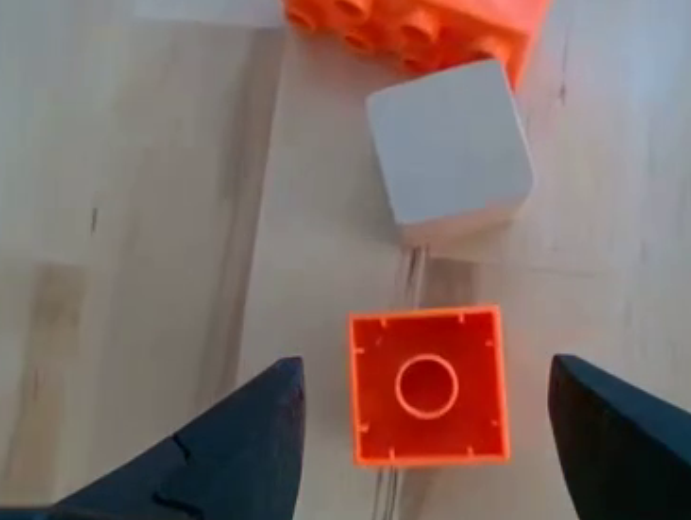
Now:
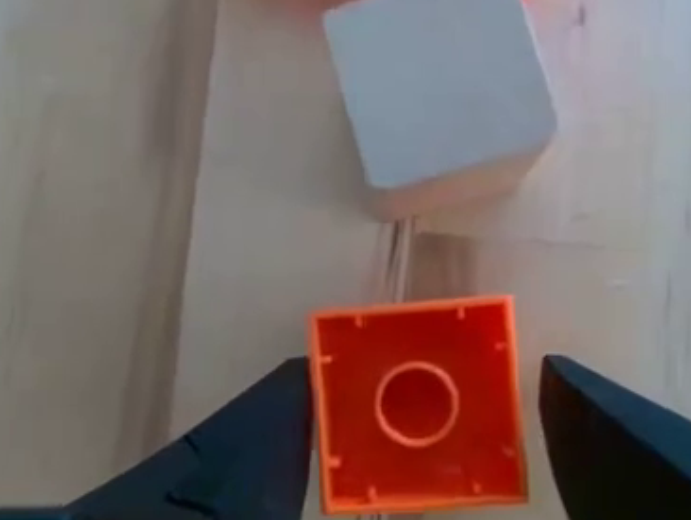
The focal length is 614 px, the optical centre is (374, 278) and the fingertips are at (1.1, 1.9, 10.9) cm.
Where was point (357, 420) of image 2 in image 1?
[381, 398]
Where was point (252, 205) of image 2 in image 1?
[302, 234]
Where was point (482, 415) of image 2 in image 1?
[475, 395]
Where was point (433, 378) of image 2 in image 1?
[439, 367]
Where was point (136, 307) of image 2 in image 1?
[209, 311]
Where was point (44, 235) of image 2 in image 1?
[138, 254]
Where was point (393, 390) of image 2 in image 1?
[409, 375]
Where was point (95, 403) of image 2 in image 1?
[174, 383]
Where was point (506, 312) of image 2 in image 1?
[495, 319]
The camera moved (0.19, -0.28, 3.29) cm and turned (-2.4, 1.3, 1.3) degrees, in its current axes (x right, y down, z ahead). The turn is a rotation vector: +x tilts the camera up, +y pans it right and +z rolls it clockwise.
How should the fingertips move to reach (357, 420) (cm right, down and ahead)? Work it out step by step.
In image 1: (381, 398)
Lens distortion: small
Without the rotation = (381, 398) rotated by (2.4, -1.3, -1.3) degrees = (369, 371)
Disparity in y = 371 − 420 = -49 px
Pixels from centre = 371 − 278 = 93 px
Depth = (focal length × move down − pixels from centre × move ahead) / disparity = (614 × (-0.28) − 93 × 3.29) / (-49) = (-171.92 − 305.97) / (-49) = -477.89 / (-49) = 9.8 cm
Right of the camera = (x − centre x) × depth / focal length = (357 − 374) × 9.8 / 614 = -0.3 cm
Down from the camera = (y − centre y) × depth / focal length = (420 − 278) × 9.8 / 614 = 2.3 cm
Offset = (right, down, depth) − fingertips = (-0.3, 2.3, 9.8) − (1.1, 1.9, 10.9) = (-1.4, 0.4, -1.1) cm
Would closing now pinch that exact spot? yes
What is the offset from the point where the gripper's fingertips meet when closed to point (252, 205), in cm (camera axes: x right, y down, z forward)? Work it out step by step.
In image 1: (302, 234)
Lens distortion: small
Without the rotation = (302, 234) rotated by (2.4, -1.3, -1.3) degrees = (286, 210)
Disparity in x = 286 − 252 = 34 px
Pixels from centre = 286 − 374 = -88 px
Depth = (focal length × move right − pixels from centre × move ahead) / disparity = (614 × 0.19 − (-88) × 3.29) / 34 = (116.66 − (-289.52)) / 34 = 406.18 / 34 = 11.9 cm
Right of the camera = (x − centre x) × depth / focal length = (252 − 374) × 11.9 / 614 = -2.4 cm
Down from the camera = (y − centre y) × depth / focal length = (205 − 278) × 11.9 / 614 = -1.4 cm
Offset = (right, down, depth) − fingertips = (-2.4, -1.4, 11.9) − (1.1, 1.9, 10.9) = (-3.5, -3.3, 1.0) cm
Would closing now pinch that exact spot? no
